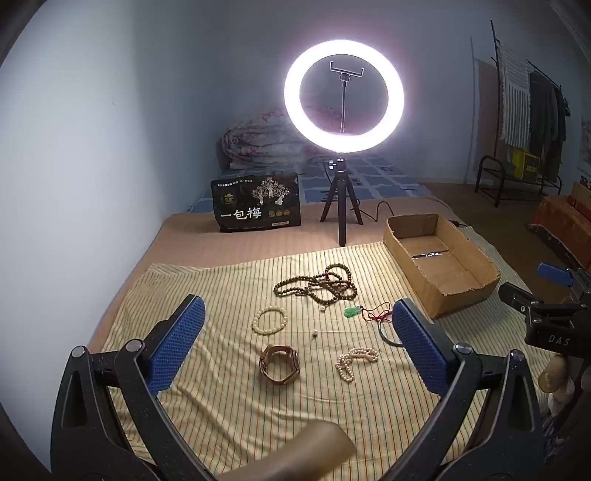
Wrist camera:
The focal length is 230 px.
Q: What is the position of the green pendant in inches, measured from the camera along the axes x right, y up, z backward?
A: (3.7, -5.2, -14.2)
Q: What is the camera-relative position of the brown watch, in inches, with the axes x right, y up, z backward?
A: (-0.9, -7.4, -11.4)
